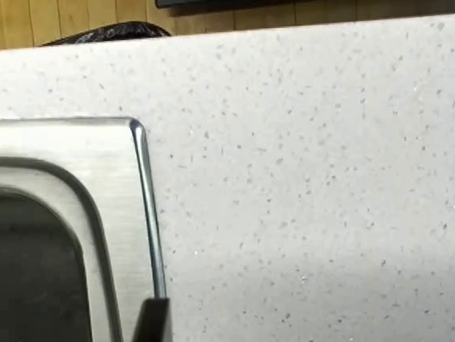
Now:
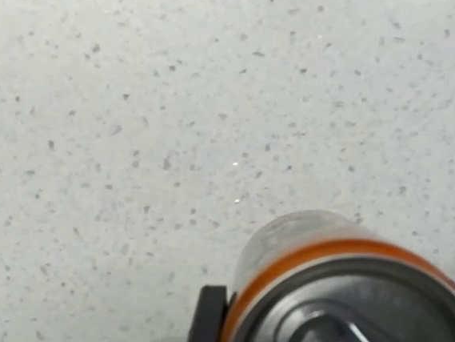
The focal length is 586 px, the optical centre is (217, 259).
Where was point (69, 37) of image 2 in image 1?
[251, 318]
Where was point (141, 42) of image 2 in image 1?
[298, 315]
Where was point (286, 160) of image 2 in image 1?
out of view
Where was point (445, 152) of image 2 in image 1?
out of view
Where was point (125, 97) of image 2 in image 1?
out of view
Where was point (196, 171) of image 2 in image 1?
out of view
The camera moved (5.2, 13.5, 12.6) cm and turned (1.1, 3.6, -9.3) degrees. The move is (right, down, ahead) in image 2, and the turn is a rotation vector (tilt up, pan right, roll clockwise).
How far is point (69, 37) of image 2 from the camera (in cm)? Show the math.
Same point in image 1: (251, 318)
Lens distortion: small
Without the rotation = (251, 318) rotated by (-1.1, -3.6, 9.3) degrees = (203, 331)
Disparity in y = 331 - 37 = 294 px
Pixels from centre = 331 - 259 = 72 px
Depth = (focal length × move down - pixels from centre × move ahead) / disparity = (586 × 13.5 - 72 × 12.6) / 294 = (7911 - 907.2) / 294 = 7003.8 / 294 = 23.8 cm
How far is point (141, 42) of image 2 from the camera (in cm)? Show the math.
Same point in image 1: (298, 315)
Lens distortion: small
Without the rotation = (298, 315) rotated by (-1.1, -3.6, 9.3) degrees = (250, 335)
Disparity in y = 335 - 42 = 293 px
Pixels from centre = 335 - 259 = 76 px
Depth = (focal length × move down - pixels from centre × move ahead) / disparity = (586 × 13.5 - 76 × 12.6) / 293 = (7911 - 957.6) / 293 = 6953.4 / 293 = 23.7 cm
